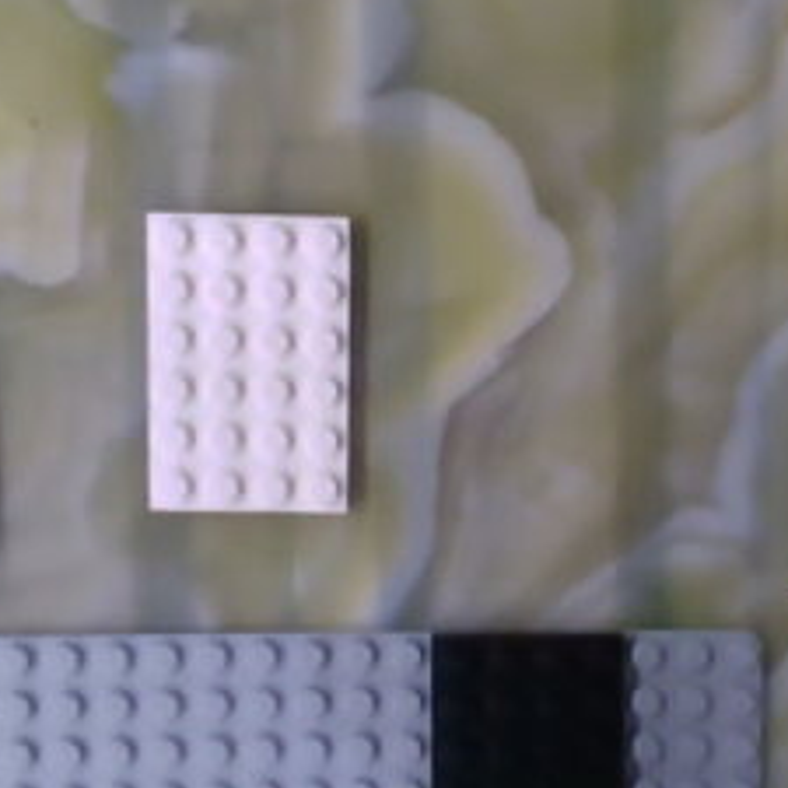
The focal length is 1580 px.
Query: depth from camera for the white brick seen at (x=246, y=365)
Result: I'd estimate 25.4 cm.
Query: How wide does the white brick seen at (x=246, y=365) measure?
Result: 3.2 cm
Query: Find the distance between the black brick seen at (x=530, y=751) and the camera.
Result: 26.3 cm.
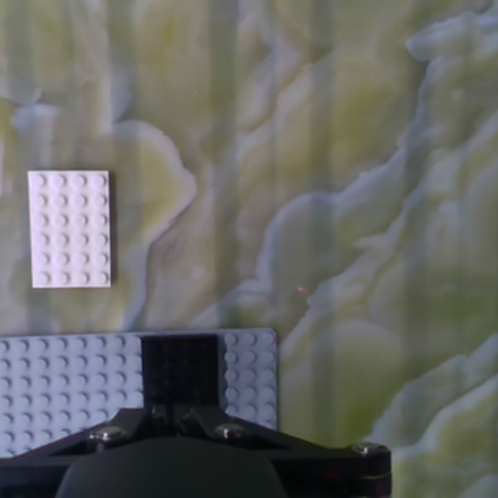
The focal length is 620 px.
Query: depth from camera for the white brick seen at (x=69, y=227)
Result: I'd estimate 25.3 cm.
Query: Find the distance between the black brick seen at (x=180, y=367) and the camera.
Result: 25.8 cm.
